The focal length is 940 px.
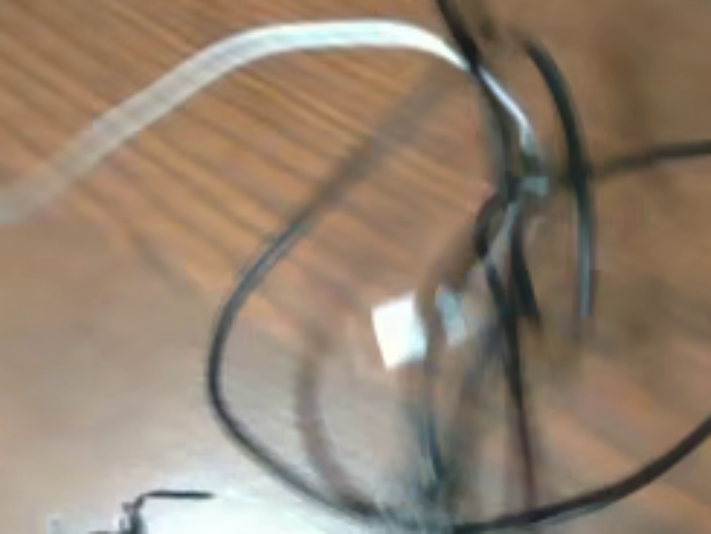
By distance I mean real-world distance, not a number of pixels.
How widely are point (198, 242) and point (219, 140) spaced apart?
0.139ft

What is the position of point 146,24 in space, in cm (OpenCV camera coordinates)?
(-8.6, -10.2, 40.9)

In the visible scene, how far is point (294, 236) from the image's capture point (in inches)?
14.99

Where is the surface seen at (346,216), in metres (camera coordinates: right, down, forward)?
(-0.002, -0.020, 0.376)

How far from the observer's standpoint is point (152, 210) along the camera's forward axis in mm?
399

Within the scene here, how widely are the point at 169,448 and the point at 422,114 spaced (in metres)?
0.167

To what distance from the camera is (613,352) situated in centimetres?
34.1

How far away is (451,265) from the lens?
0.362 meters

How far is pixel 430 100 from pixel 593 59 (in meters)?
0.065

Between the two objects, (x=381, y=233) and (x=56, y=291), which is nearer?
(x=381, y=233)

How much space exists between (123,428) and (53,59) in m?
0.160

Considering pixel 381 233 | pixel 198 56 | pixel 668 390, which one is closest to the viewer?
pixel 668 390

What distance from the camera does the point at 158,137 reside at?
1.319 ft

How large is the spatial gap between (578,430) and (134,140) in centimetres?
21.7

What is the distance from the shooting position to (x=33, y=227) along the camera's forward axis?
41.4 cm

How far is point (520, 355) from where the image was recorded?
0.351 m

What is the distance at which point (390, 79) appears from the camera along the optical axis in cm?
37.6

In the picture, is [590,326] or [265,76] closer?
[590,326]

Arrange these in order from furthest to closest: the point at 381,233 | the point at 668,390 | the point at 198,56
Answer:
the point at 198,56, the point at 381,233, the point at 668,390

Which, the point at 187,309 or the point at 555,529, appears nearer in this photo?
the point at 555,529

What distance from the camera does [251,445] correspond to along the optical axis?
0.377m

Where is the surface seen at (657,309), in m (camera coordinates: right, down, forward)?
(0.112, 0.016, 0.338)

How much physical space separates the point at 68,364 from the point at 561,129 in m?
0.223
